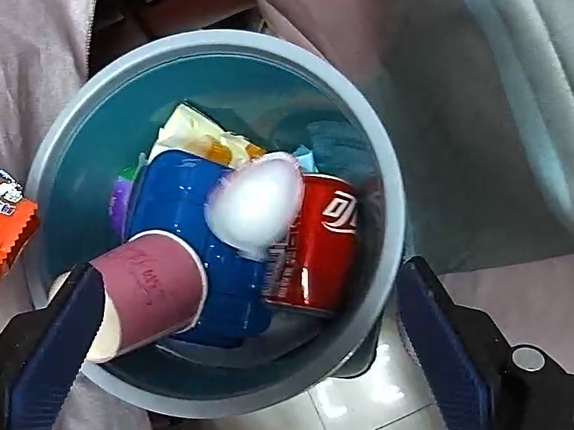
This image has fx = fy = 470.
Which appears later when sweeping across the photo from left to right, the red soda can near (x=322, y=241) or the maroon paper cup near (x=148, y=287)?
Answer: the red soda can
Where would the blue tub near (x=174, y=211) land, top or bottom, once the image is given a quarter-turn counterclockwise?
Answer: bottom
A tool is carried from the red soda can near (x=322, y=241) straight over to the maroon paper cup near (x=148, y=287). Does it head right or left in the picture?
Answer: left
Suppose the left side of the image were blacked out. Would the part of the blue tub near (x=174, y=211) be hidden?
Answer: yes
